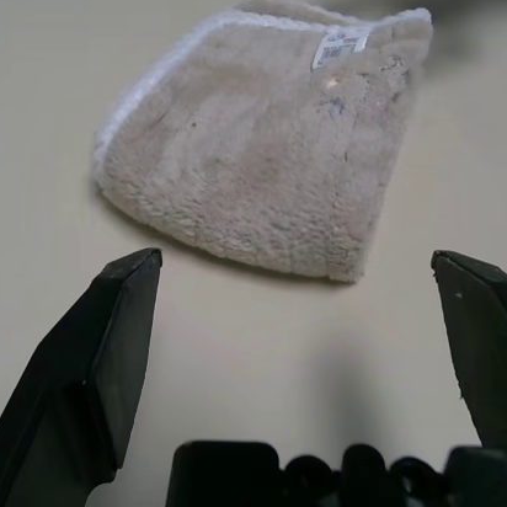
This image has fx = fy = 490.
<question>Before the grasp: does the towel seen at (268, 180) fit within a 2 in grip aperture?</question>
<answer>No.</answer>
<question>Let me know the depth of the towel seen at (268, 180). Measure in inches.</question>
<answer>Its depth is about 7.6 in.</answer>
